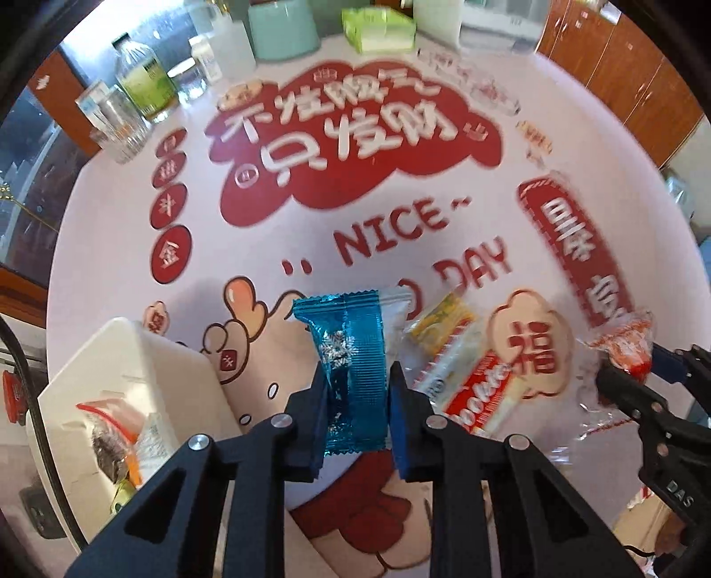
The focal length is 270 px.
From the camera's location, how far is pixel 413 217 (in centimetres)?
20.5

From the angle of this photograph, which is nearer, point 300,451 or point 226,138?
point 300,451

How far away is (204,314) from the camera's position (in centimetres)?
19.2

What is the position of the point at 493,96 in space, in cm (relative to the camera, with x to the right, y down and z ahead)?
(19.0, -27.9, 25.8)

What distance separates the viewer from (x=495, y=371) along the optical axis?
147 mm

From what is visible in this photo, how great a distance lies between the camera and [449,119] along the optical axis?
241mm

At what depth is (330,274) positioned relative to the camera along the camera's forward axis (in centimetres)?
19.5

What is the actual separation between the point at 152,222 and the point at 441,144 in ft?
1.01

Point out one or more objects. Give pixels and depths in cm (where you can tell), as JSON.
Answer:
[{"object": "green tissue pack", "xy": [381, 29]}, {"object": "blue foil snack packet", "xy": [350, 351], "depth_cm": 10.5}, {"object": "mint-green container", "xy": [284, 26]}, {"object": "white bin", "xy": [133, 369], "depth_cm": 14.8}, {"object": "round table", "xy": [599, 147]}, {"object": "green label", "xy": [142, 80]}]

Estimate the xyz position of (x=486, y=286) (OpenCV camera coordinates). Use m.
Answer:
(0.099, -0.011, 0.187)

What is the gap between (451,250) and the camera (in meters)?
0.20

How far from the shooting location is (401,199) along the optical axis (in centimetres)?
21.1

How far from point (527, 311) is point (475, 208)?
0.313 ft

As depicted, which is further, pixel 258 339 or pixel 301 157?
pixel 301 157

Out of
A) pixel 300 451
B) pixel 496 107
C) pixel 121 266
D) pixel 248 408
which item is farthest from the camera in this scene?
pixel 496 107

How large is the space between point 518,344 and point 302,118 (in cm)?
30.4

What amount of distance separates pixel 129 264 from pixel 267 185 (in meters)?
0.17

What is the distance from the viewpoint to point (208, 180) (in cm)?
23.2
